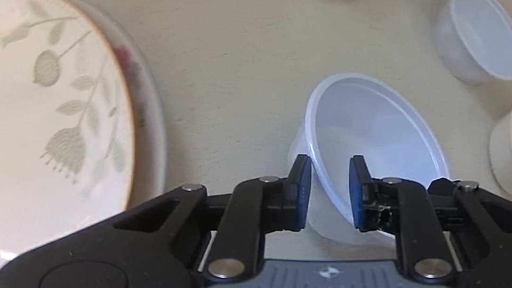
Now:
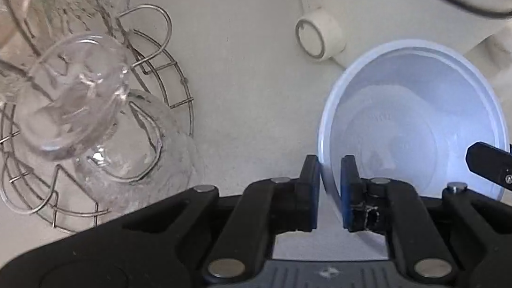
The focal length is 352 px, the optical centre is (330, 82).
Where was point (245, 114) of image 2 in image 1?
out of view
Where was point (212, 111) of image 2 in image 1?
out of view
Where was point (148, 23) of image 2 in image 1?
out of view
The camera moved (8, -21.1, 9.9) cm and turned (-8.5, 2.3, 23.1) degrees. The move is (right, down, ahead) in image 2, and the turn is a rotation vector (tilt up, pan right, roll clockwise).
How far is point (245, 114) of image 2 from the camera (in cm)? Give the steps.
Same point in image 1: out of view, so can't triangulate
Depth by eye ≈ 26.4 cm
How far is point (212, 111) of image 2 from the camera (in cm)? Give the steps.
Same point in image 1: out of view, so can't triangulate
Depth by eye ≈ 25.7 cm
